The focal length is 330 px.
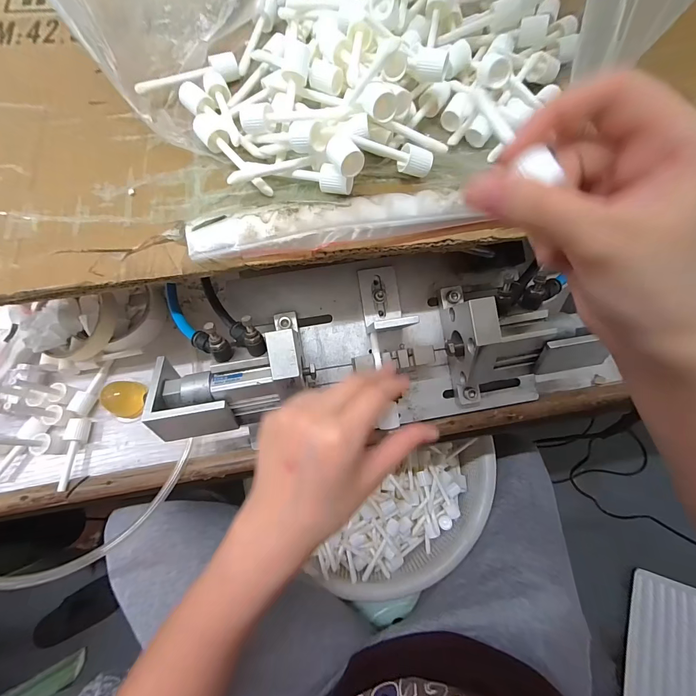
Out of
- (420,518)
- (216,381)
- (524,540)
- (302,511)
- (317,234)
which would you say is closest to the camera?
(302,511)

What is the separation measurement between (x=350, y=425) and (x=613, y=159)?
0.17m

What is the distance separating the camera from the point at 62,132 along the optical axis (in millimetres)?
271

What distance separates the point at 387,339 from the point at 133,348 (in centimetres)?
26.4

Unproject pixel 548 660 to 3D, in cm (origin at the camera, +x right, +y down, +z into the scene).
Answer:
(20.7, 32.3, 34.1)

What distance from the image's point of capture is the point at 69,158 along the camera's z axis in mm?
264

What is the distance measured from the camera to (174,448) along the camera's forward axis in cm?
32.1

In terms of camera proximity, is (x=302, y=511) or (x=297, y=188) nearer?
(x=302, y=511)

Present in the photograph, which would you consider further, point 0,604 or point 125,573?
point 0,604

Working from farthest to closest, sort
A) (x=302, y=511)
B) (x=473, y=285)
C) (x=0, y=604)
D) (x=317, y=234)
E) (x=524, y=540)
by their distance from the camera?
(x=0, y=604) > (x=524, y=540) > (x=473, y=285) > (x=317, y=234) > (x=302, y=511)

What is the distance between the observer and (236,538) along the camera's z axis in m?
0.20

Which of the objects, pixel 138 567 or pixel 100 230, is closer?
pixel 100 230

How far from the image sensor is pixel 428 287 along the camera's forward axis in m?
0.32

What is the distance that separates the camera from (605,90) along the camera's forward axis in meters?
0.12

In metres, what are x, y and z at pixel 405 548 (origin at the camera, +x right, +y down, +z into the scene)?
(0.085, 0.298, 0.489)

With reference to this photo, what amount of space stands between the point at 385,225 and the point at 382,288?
0.300 feet

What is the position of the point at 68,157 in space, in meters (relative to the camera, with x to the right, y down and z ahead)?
(-0.224, -0.153, 0.264)

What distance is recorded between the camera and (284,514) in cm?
18.6

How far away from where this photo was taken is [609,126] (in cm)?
13.1

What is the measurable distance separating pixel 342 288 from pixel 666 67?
0.36 m

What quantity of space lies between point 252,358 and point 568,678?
1.517ft

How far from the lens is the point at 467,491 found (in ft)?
1.63

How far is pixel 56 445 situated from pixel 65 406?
0.127ft
